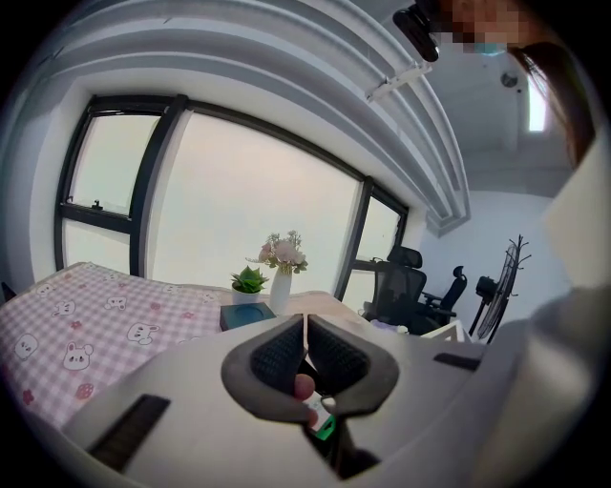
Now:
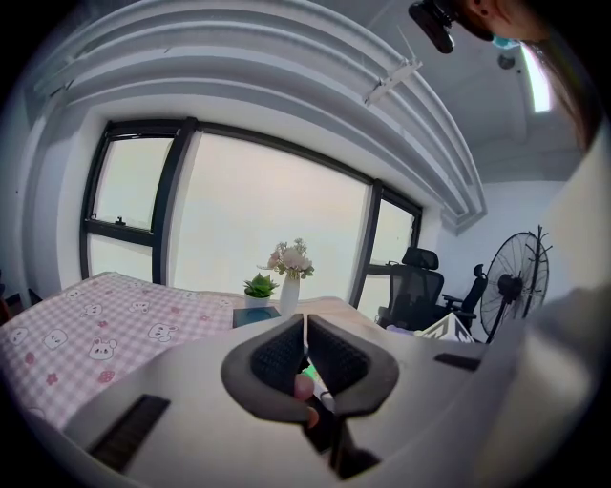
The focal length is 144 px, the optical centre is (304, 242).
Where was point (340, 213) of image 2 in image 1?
[330, 208]
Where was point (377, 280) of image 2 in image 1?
[362, 276]
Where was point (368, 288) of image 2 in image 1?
[353, 282]
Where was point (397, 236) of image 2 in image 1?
[383, 234]
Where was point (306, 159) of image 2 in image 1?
[300, 149]
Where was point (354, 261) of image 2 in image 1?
[341, 256]
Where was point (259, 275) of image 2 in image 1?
[247, 269]
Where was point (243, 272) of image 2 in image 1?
[228, 263]
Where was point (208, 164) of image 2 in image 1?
[196, 146]
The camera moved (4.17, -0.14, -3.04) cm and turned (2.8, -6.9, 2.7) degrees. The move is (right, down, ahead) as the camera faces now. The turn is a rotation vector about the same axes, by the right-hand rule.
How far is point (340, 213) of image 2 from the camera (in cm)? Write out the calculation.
In image 1: (330, 208)
Lens distortion: small
Without the rotation = (330, 208) rotated by (-2.8, 6.9, -2.7) degrees = (346, 213)
Parallax in x = 346 - 340 = 6 px, too small to triangulate
Depth ~ 126.1 cm
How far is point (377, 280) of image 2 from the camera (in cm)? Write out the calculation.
In image 1: (362, 276)
Lens distortion: too large to triangulate
Depth ~ 144.2 cm
